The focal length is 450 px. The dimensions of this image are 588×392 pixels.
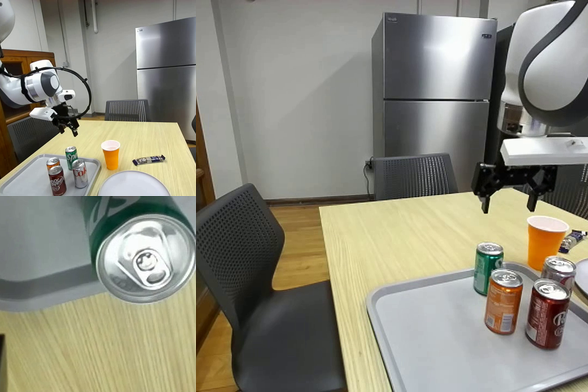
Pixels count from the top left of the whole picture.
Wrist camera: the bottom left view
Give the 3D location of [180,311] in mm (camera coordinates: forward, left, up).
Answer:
(397, -69, -15)

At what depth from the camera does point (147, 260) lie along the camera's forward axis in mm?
246

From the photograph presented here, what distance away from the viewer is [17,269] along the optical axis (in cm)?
36.0

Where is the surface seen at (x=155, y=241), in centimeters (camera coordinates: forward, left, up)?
(24.1, -2.9, 2.7)

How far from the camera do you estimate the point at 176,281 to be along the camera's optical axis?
255mm

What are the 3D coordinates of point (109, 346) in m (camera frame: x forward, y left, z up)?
(0.412, -0.010, -0.047)

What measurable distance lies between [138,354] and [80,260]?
111 millimetres

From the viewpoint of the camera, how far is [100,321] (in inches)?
15.58

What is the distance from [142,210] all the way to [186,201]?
117mm

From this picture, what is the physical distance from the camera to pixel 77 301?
15.11 inches

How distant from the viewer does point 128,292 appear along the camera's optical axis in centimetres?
25.5

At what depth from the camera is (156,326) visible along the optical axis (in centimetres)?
40.4

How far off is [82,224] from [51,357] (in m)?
0.135

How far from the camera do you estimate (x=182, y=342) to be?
0.415 m

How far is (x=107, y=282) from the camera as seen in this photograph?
25.2cm
